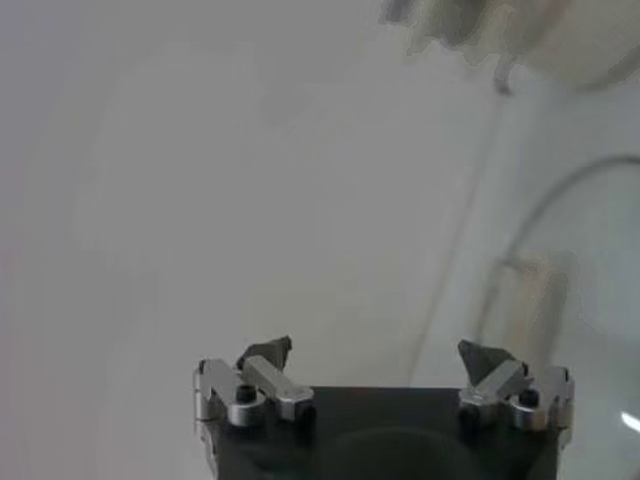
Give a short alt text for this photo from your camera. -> Open robot gripper facing a blurry, pale scene
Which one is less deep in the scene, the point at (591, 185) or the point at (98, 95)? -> The point at (591, 185)
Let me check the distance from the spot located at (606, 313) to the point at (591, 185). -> 10.8cm
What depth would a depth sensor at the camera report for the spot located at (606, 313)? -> 27.1cm
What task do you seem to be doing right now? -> Unclear; nothing is being held
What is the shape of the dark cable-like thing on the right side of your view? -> It is a long, thin curve that arcs over like a hook.
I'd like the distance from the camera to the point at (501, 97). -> 58.1cm
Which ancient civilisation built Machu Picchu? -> The Inca
